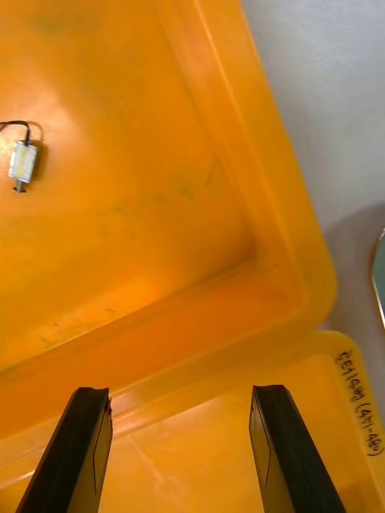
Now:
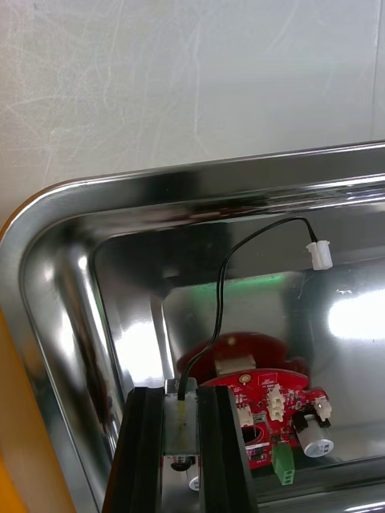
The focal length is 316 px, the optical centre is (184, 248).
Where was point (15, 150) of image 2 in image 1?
[337, 193]
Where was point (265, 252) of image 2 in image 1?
out of view
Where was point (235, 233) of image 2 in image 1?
out of view
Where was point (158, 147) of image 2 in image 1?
out of view
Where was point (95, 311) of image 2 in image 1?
out of view
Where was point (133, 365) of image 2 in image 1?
out of view
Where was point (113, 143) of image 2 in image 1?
out of view
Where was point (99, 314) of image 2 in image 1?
out of view
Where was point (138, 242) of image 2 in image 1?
out of view
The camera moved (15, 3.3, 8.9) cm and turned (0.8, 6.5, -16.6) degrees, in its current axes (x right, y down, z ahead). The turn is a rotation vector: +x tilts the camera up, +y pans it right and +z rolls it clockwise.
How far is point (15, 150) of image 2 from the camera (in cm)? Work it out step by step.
Same point in image 1: (337, 193)
Lens distortion: small
Corrected for the turn = (337, 193) rotated by (-0.8, -6.5, 16.6) degrees = (303, 239)
Disparity in x = 303 - 15 = 288 px
Pixels from centre = 303 - 184 = 119 px
Depth = (focal length * move right - pixels from centre * move ahead) / disparity = (316 * 15 - 119 * 8.9) / 288 = (4740 - 1059.1) / 288 = 3680.9 / 288 = 12.8 cm
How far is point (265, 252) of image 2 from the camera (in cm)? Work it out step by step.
Same point in image 1: out of view, so can't triangulate
Depth: about 14.8 cm
